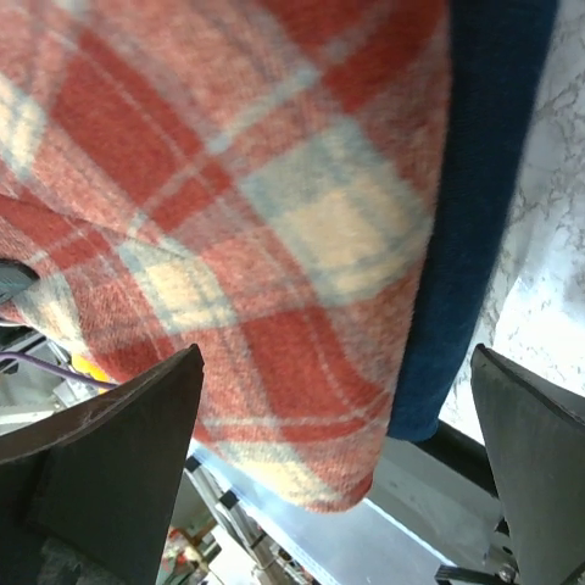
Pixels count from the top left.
When the navy garment located at <499, 35> is moved to the plaid cloth located at <210, 173>, does it go right or left in the photo? Answer in JSON.
Answer: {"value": "left"}
Using the plaid cloth located at <210, 173> as the anchor, which vertical direction in the image is the navy garment located at <499, 35>? Answer up or down. Answer in JSON.
Answer: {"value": "up"}
Will the fingertips stop short of the plaid cloth located at <210, 173> if the gripper is pushed forward 2 inches? Answer in JSON.
Answer: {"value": false}
